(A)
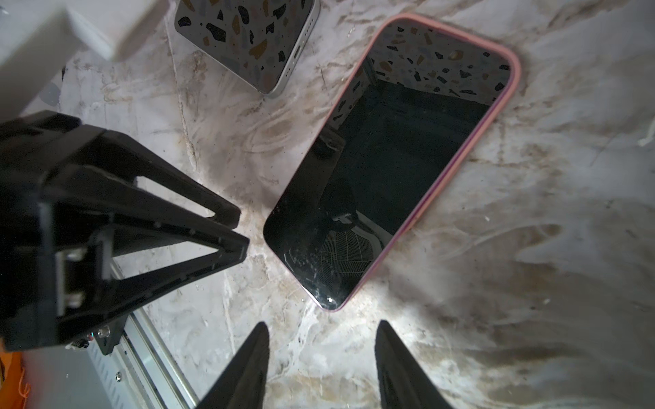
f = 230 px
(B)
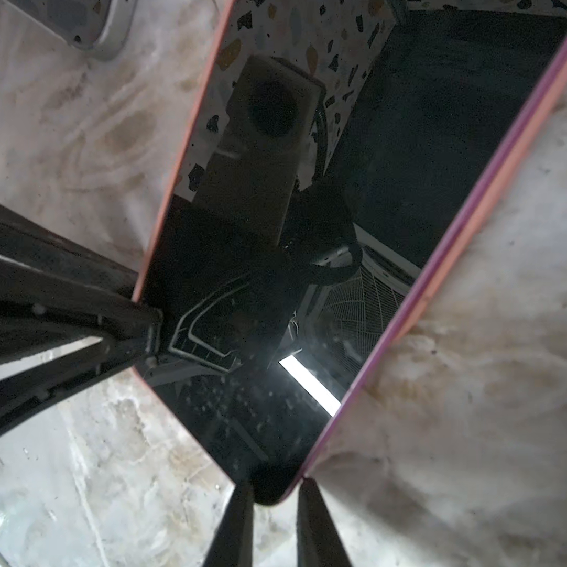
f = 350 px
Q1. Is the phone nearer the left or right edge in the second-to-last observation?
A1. right

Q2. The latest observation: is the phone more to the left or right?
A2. right

